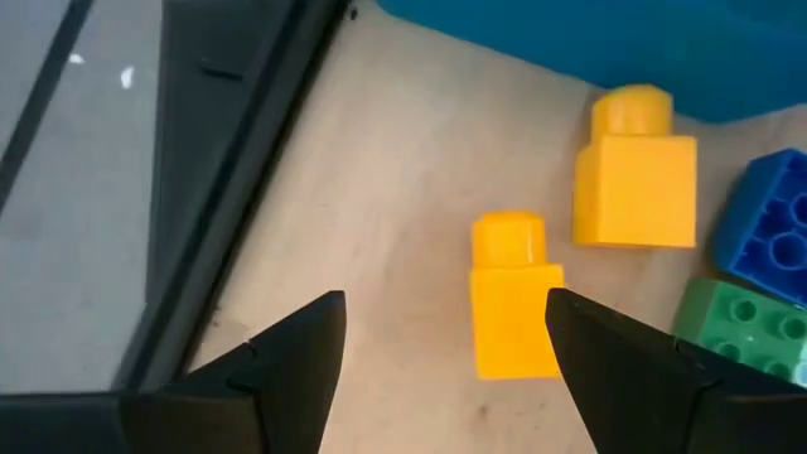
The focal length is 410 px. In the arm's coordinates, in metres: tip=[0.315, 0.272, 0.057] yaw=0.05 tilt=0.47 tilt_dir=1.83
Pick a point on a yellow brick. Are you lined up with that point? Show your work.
Yellow brick: pixel (513, 296)
Where the gripper would land: (447, 293)
Offset right in the image ≈ 0.023 m
Offset up in the image ≈ 0.001 m
Image right, in the arm's axes = (cos(yaw), sin(yaw)) = (cos(0.05), sin(0.05)) = (0.999, 0.050)
Image up, in the arm's axes = (-sin(yaw), cos(yaw)) = (-0.050, 0.999)
Move = offset right × image right + offset up × image up = 0.023 × (0.999, 0.050) + 0.001 × (-0.050, 0.999) = (0.023, 0.002) m
Target = tip + move = (0.315, 0.272) + (0.023, 0.002) = (0.338, 0.274) m
Distance to move = √(0.023² + 0.002²) = 0.023 m
Lined up (within 0.02 m)? 0.023 ≥ 0.02, so no
